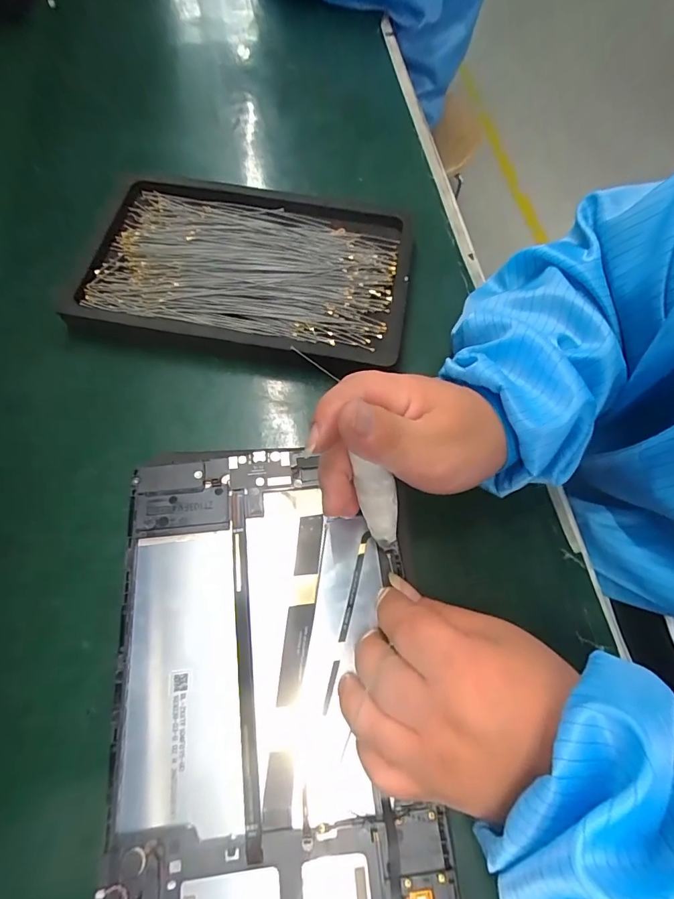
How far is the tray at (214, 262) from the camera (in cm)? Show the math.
Opposite edges: (91, 251), (408, 294)
Physical size ≈ 25.0 cm
Size in pixels = √((408 − 91)² + (294 − 251)²) = 320 px
Focal length ≈ 430 px
Distance from the camera = focal length × physical size / size in pixels = 430 × 25.0 / 320 = 33.6 cm
